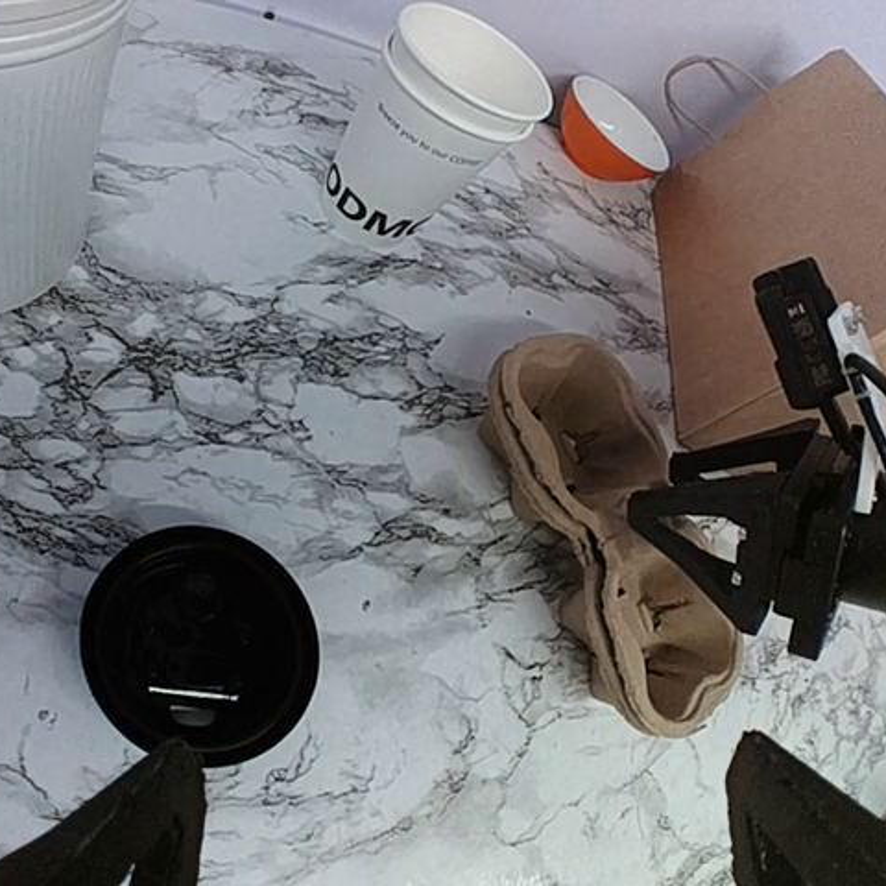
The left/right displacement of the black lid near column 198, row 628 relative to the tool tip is 10.2 centimetres to the left.
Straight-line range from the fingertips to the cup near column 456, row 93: 25.8 centimetres.
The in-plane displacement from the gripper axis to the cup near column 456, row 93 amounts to 0.2 centimetres to the left and 13.0 centimetres up.
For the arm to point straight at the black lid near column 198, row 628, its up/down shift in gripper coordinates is 6.7 centimetres down.
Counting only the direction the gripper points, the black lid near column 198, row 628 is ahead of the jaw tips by 11.1 centimetres.
